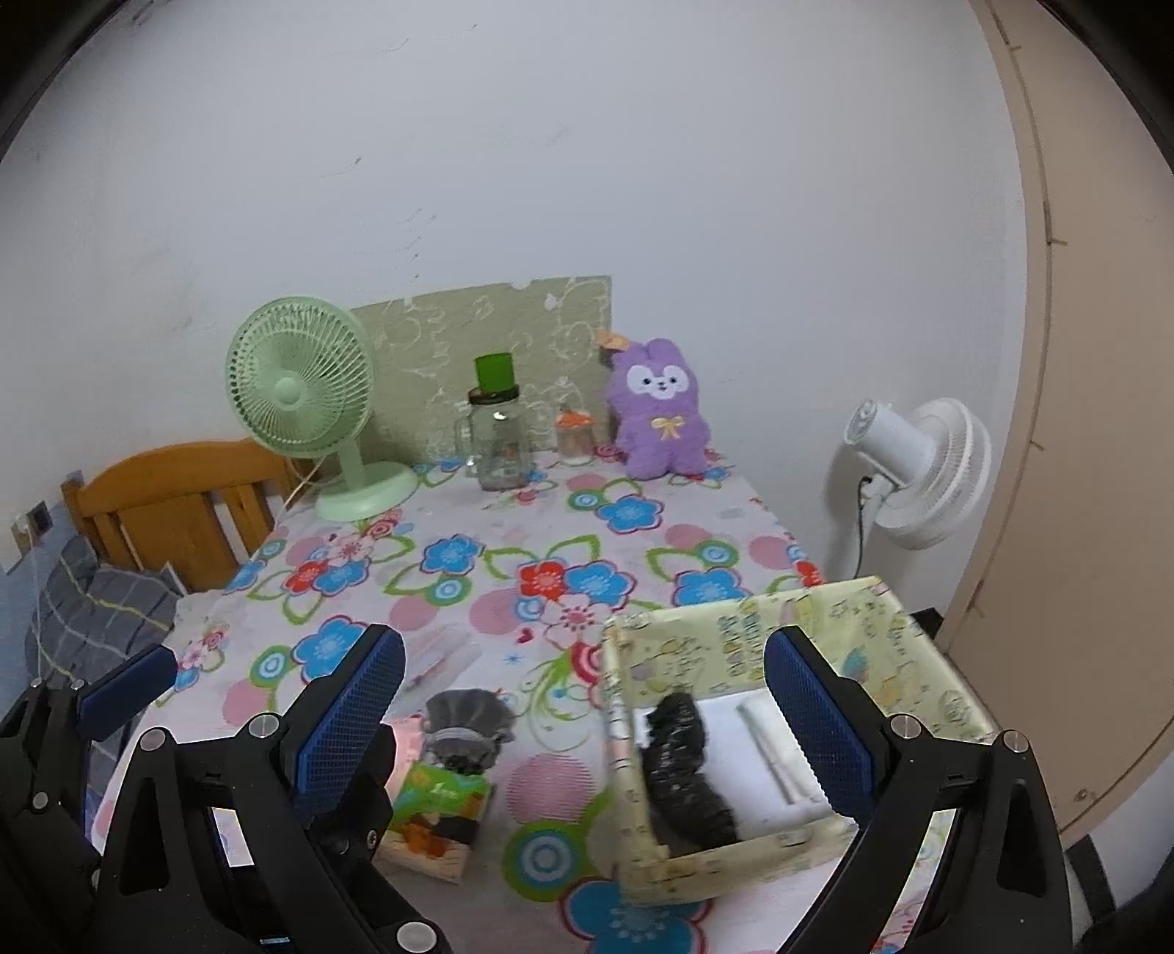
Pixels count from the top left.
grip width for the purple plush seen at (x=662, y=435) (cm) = 11.8
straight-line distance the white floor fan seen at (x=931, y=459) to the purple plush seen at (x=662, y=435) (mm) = 481
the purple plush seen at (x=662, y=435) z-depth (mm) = 611
